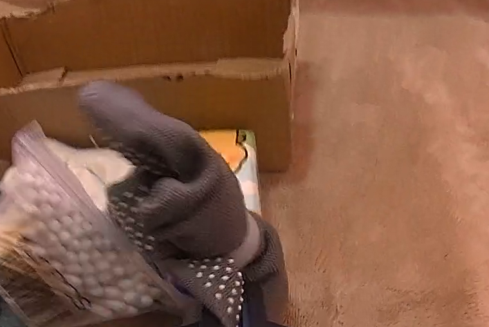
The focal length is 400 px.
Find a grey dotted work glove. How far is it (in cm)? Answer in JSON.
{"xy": [180, 207], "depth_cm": 10.9}
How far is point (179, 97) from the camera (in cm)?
18.3
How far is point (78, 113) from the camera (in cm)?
20.1
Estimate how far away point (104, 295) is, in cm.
14.1
